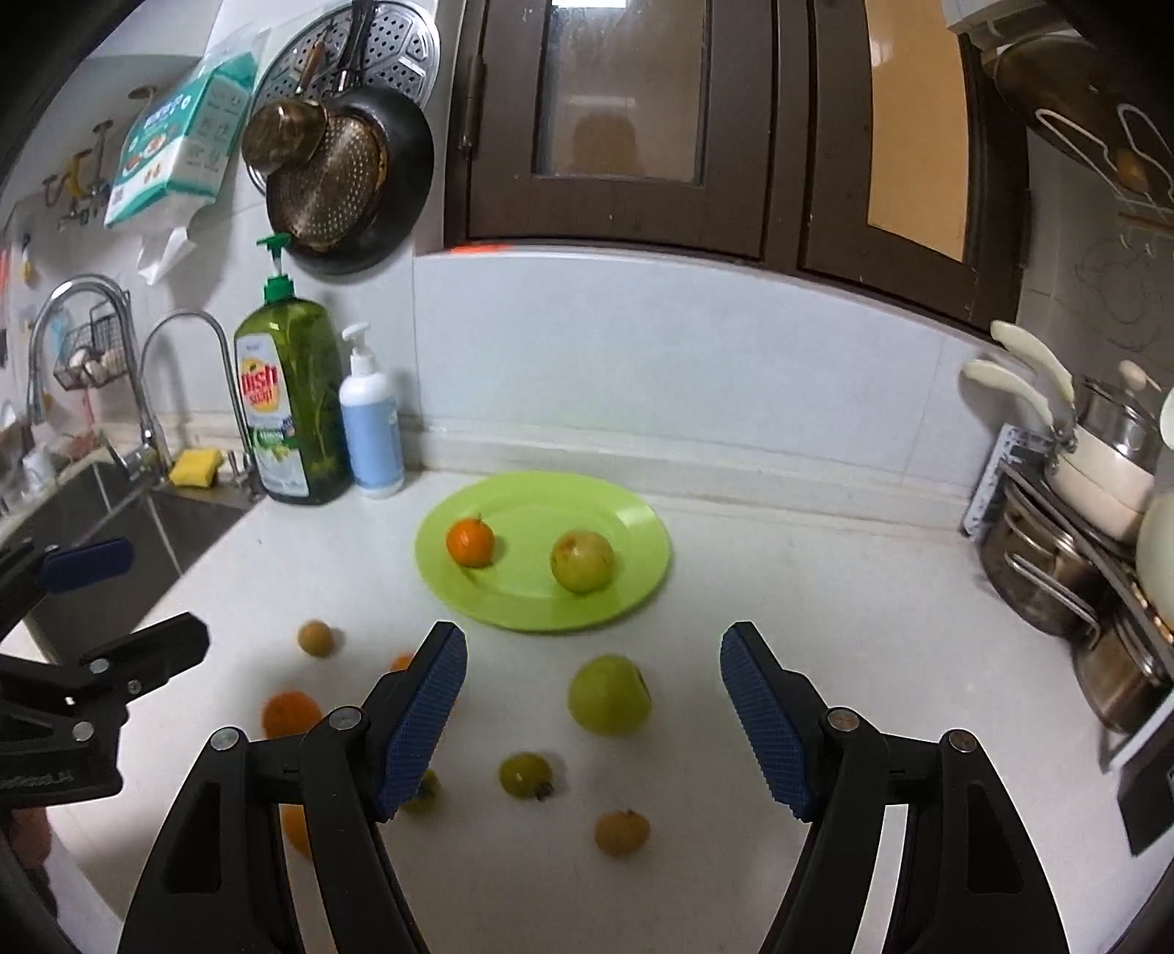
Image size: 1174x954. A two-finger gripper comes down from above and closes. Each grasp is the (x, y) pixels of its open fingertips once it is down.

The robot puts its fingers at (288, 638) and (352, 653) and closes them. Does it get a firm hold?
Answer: Yes

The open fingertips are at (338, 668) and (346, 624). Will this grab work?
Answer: No

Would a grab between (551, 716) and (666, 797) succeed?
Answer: No

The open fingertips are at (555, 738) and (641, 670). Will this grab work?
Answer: Yes

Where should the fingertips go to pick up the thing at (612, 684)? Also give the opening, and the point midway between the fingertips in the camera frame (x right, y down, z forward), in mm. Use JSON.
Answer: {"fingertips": [[551, 699], [666, 717]], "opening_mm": 70, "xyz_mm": [9, 121, 250]}

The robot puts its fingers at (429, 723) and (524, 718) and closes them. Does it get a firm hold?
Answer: No

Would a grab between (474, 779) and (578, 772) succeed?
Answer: Yes

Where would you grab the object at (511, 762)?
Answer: [[519, 818], [534, 750]]

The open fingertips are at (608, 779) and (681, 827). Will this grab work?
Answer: No

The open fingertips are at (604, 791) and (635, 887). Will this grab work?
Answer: Yes

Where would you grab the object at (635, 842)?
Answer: [[610, 803], [632, 874]]

